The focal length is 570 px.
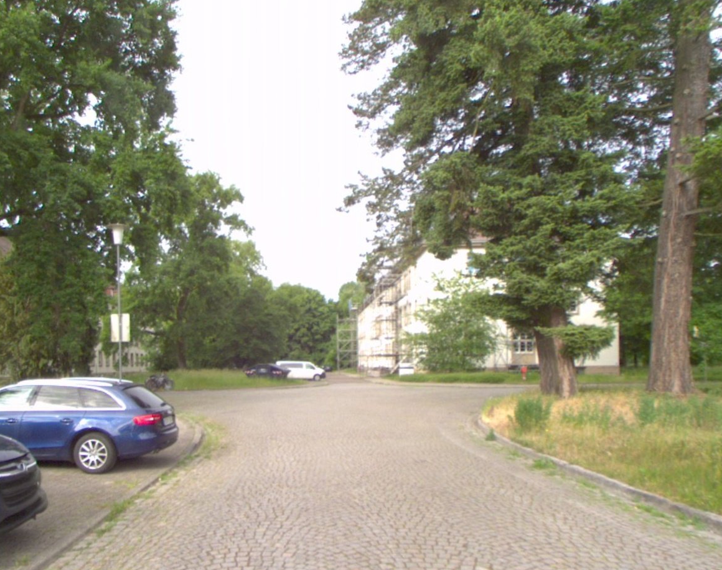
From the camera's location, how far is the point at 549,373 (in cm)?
1856

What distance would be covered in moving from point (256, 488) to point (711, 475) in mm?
5562

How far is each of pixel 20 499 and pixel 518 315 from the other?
14.8 metres

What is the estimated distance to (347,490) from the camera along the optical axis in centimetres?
730

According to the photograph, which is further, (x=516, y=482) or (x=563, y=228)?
(x=563, y=228)

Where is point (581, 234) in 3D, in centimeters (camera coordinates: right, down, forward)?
(558, -119, 1590)

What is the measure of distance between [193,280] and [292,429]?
4331 cm

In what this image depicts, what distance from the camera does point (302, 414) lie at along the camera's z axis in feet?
60.3

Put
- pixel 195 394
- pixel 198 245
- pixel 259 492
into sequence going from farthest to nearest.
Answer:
pixel 198 245 → pixel 195 394 → pixel 259 492

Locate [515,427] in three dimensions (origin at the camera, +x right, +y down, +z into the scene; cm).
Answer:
(354, 337, 1344)

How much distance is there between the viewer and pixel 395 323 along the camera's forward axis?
2780 inches

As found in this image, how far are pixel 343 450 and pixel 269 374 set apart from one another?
3310cm

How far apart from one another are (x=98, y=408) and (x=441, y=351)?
1517 inches

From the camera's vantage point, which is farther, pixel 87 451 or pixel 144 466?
pixel 144 466

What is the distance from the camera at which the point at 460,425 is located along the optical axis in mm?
15272

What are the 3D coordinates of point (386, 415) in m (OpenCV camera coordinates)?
(0.74, 4.10, 17.51)

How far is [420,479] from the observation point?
8158mm

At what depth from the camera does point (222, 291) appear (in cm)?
5710

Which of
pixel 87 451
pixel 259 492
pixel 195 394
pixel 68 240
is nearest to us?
pixel 259 492

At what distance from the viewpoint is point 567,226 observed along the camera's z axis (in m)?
16.9

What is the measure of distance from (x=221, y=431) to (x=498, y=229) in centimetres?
958

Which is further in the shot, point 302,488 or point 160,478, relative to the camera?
point 160,478

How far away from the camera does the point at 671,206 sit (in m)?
16.6
